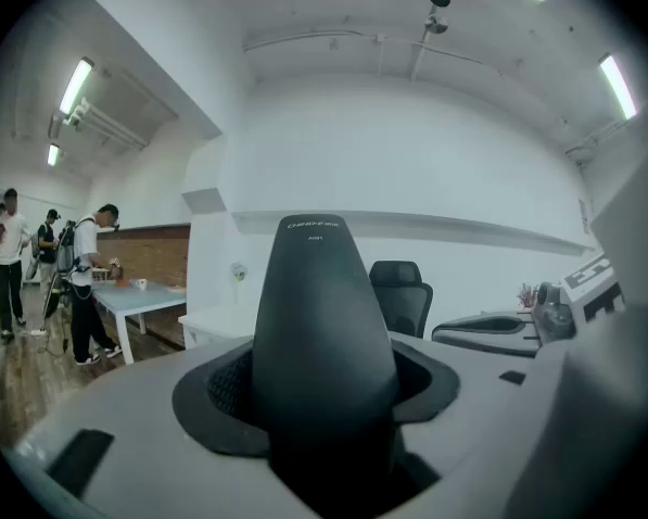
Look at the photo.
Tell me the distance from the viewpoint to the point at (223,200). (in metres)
Somewhere near 1.057m.
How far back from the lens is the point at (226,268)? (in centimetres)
Its depth is about 114.2cm.
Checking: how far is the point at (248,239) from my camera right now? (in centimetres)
Its depth is about 129.0cm.
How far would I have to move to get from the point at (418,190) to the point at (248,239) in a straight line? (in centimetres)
Somewhere around 136.7cm.
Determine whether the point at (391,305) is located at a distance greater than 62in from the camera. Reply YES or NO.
NO
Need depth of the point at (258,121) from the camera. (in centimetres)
Somewhere near 114.1cm.
